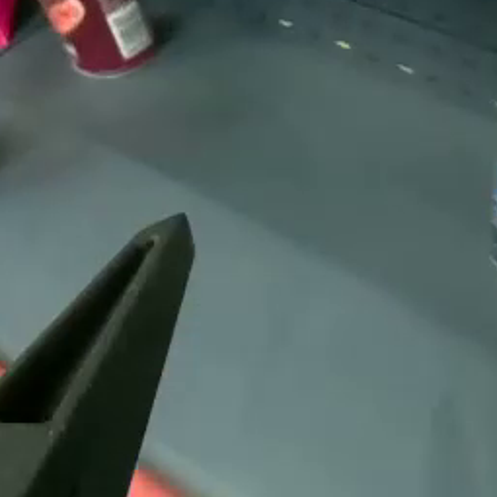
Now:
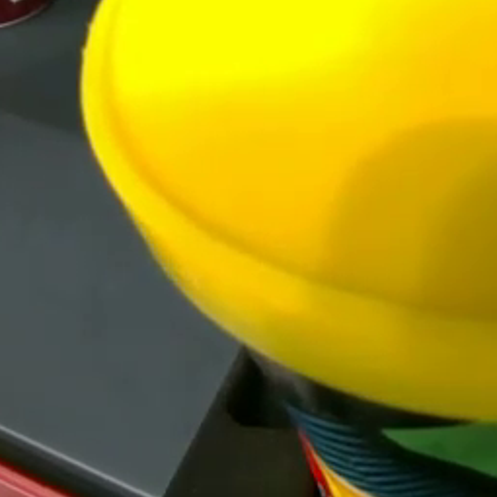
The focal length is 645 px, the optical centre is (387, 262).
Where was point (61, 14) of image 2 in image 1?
[159, 67]
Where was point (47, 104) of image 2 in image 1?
[139, 142]
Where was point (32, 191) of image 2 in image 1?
[118, 214]
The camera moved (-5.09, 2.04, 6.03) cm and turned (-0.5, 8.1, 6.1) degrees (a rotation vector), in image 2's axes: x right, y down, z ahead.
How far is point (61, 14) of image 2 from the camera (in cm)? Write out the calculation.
Same point in image 1: (159, 67)
Lens distortion: small
With the camera's turn undone = (159, 67) rotated by (0.5, -8.1, -6.1) degrees = (28, 80)
Shift in y = 80 - 14 = 66 px
Pixels from centre = 80 - 262 = -182 px
Depth = (focal length * move down - pixels from centre * move ahead) / shift = (645 * 2.04 - (-182) * 6.03) / 66 = (1315.8 - (-1097.46)) / 66 = 2413.26 / 66 = 36.6 cm
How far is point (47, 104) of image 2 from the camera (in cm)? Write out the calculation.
Same point in image 1: (139, 142)
Lens distortion: small
With the camera's turn undone = (139, 142) rotated by (0.5, -8.1, -6.1) degrees = (14, 162)
Shift in y = 162 - 104 = 58 px
Pixels from centre = 162 - 262 = -100 px
Depth = (focal length * move down - pixels from centre * move ahead) / shift = (645 * 2.04 - (-100) * 6.03) / 58 = (1315.8 - (-603)) / 58 = 1918.8 / 58 = 33.1 cm
